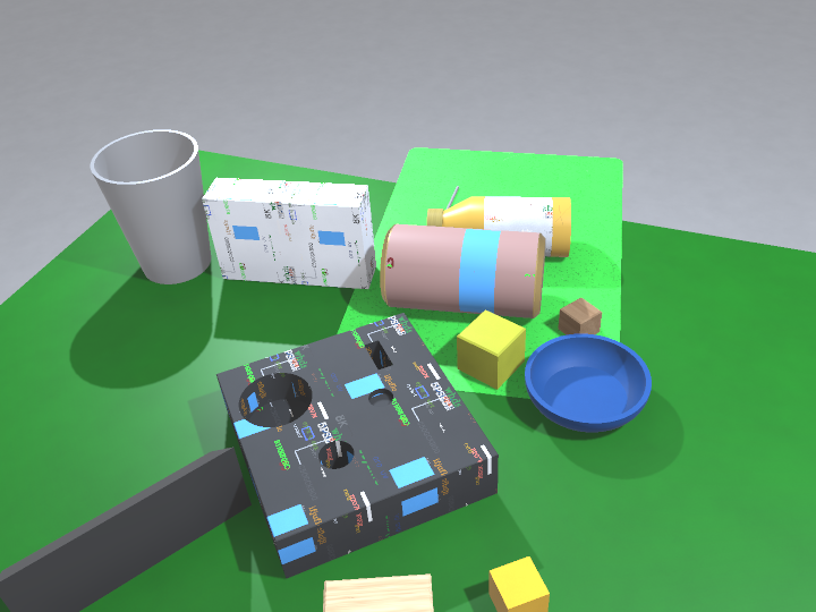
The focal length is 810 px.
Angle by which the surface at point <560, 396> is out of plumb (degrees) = 90
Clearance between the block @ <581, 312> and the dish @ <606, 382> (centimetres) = 1
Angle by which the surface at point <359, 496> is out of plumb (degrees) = 90
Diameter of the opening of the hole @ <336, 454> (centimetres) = 2
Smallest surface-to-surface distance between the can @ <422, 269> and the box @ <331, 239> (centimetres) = 2
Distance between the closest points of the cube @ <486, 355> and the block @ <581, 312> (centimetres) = 4
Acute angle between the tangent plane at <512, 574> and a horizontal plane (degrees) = 0
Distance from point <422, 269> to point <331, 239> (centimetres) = 9
